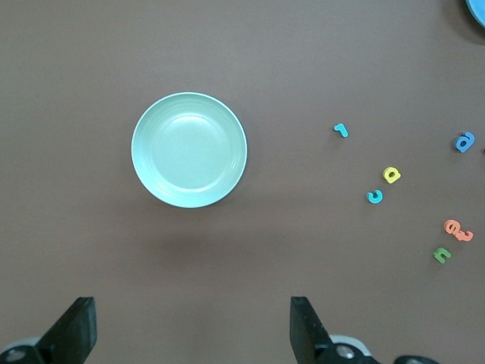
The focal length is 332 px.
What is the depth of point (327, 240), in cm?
61.0
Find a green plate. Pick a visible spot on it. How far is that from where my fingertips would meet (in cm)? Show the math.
Where the fingertips would meet: pixel (194, 304), depth ≈ 16.4 cm
Green plate: pixel (189, 150), depth ≈ 58.4 cm
Forward = object depth - fingertip depth = 58.4 - 16.4 = 42.0 cm
Right of the fingertips ≈ -3.4 cm
Down from the fingertips ≈ -11.3 cm
Straight-line distance = √(forward² + right² + down²) = √(42.0² + (-3.4)² + (-11.3)²) = 43.6 cm
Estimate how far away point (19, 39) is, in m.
0.562
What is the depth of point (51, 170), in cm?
60.0
